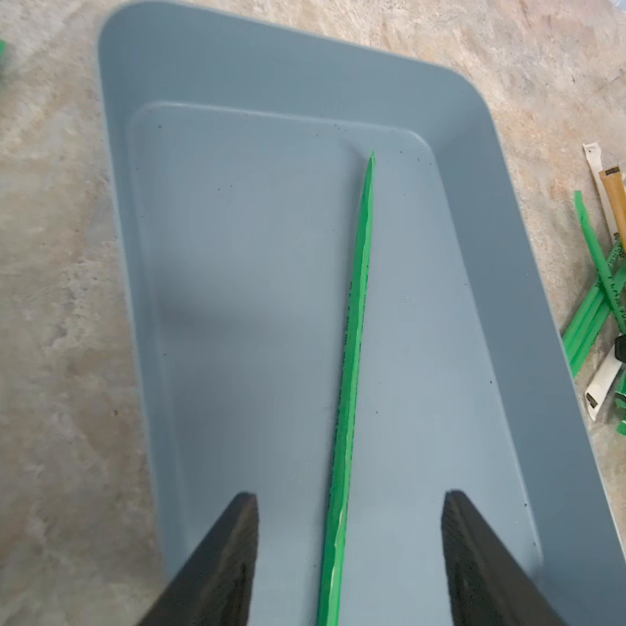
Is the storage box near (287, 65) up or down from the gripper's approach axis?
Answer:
In the tool frame, the vertical direction toward the storage box near (287, 65) is up.
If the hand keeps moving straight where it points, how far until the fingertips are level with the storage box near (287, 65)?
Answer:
The remaining forward travel before the fingers are even with the storage box near (287, 65) is 12.6 centimetres.
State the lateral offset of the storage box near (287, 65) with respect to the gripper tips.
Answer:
I need to move sideways to line up with the storage box near (287, 65), and the move is 2.9 centimetres left.
